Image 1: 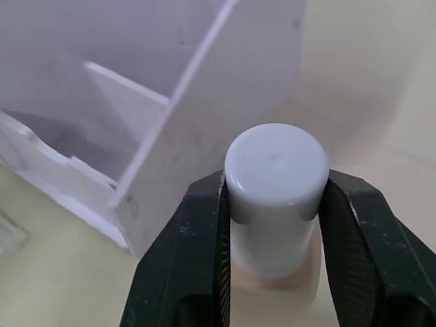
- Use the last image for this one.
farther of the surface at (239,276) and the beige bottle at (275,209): surface at (239,276)
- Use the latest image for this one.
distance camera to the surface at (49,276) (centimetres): 22.6
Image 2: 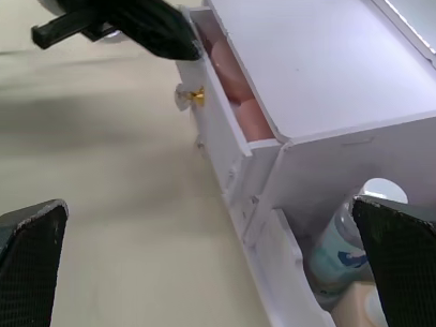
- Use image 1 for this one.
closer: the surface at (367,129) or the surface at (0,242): surface at (0,242)
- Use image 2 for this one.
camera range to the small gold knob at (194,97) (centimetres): 30.0
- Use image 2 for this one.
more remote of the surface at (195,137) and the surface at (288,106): surface at (195,137)
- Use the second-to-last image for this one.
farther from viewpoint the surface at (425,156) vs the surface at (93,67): surface at (425,156)
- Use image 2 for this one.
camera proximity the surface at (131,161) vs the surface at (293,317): surface at (293,317)
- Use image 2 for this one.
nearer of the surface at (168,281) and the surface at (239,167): surface at (239,167)
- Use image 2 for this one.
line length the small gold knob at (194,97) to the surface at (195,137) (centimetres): 9.1
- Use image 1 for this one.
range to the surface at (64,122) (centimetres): 27.0
